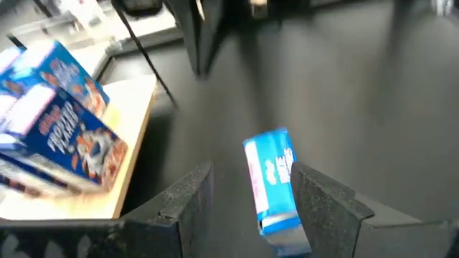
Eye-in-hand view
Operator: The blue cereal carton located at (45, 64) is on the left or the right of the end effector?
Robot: left
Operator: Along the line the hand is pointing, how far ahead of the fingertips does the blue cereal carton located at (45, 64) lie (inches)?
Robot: 8.7 in
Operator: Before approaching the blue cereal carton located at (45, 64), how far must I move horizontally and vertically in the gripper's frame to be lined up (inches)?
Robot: left by 10.2 in and up by 1.3 in
